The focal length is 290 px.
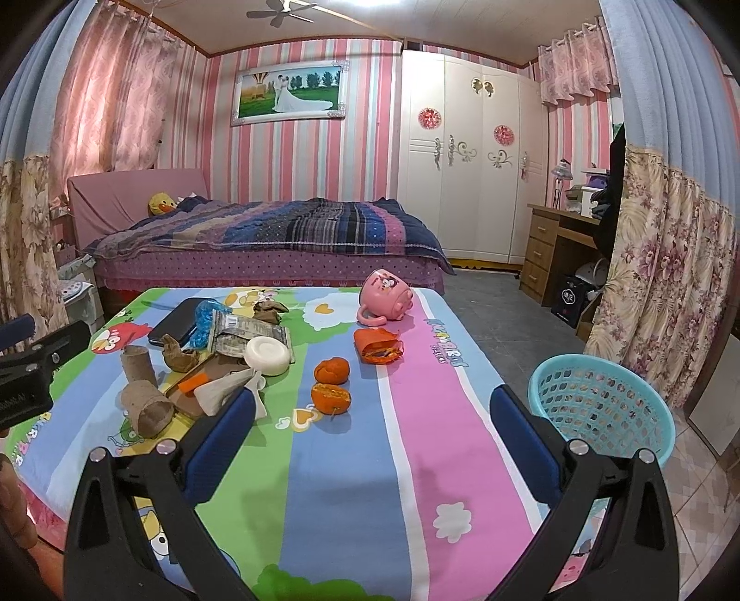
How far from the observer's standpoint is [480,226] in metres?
2.56

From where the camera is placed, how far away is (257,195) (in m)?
2.93

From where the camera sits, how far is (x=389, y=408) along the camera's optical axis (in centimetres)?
30.3

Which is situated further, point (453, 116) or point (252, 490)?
point (453, 116)

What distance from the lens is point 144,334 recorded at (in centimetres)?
39.1

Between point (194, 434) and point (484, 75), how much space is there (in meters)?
3.17

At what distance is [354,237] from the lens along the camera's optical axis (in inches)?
47.66

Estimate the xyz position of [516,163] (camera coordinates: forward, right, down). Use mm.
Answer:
(2310, 1440, -1386)

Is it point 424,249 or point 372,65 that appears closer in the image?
point 424,249

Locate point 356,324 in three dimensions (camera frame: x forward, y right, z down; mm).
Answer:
(480, -25, 36)

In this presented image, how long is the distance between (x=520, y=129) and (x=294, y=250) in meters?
2.56

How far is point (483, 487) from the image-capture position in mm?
202

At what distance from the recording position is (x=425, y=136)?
2222 millimetres

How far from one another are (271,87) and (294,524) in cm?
361.5

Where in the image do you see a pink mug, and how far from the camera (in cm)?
(386, 296), 46.9 cm

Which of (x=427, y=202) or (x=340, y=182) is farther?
(x=340, y=182)

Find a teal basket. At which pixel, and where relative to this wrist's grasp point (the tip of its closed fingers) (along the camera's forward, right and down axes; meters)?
(601, 412), offset (0.215, 0.397, 0.151)

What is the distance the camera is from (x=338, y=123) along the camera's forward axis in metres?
2.65

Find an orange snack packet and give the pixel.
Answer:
[378,347]

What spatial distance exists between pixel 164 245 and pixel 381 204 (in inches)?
69.63
